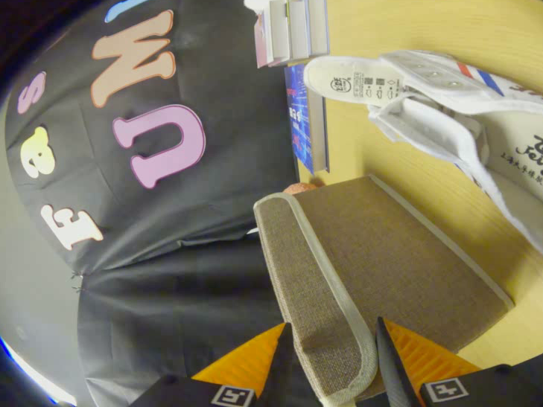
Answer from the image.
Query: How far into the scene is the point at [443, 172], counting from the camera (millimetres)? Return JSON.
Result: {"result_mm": 198}
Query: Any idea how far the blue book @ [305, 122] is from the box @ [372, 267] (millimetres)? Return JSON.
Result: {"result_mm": 395}
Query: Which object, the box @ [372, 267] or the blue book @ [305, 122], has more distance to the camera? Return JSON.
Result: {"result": "blue book"}
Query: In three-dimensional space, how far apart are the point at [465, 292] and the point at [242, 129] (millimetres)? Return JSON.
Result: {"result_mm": 841}
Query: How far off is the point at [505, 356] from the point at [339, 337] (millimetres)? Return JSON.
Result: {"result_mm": 208}
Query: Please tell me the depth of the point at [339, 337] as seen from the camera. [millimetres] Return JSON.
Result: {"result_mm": 129}
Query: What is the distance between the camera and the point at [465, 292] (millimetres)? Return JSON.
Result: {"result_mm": 138}
